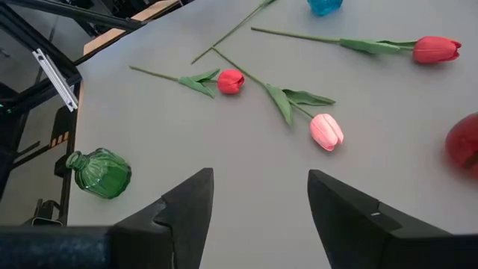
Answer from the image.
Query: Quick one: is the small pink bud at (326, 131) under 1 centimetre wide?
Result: no
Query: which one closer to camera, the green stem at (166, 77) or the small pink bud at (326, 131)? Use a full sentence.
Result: Of the green stem at (166, 77) and the small pink bud at (326, 131), the camera is closer to the small pink bud.
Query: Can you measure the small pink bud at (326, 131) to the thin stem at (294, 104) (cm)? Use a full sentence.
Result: The actual distance between the small pink bud at (326, 131) and the thin stem at (294, 104) is close to 7.4 centimetres.
